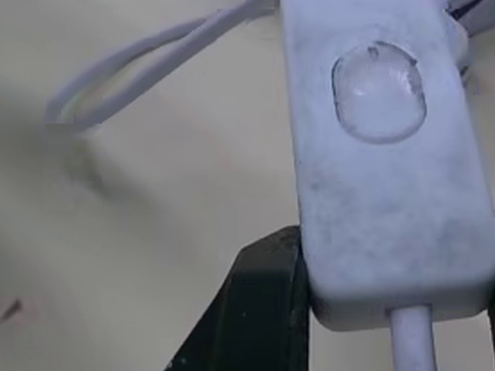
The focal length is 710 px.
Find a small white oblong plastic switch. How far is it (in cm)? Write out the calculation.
Pixel: (397, 212)
Opposite edges: (295, 159), (475, 137)
Apparent span = sqrt((475 - 295)**2 + (159 - 137)**2) = 181 px
Actual span ~ 2.4 cm
Depth = focal length * actual span / apparent span = 710 * 2.4 / 181 = 9.4 cm
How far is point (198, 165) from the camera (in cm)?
23.1
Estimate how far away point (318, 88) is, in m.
0.10
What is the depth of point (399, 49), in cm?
10.0
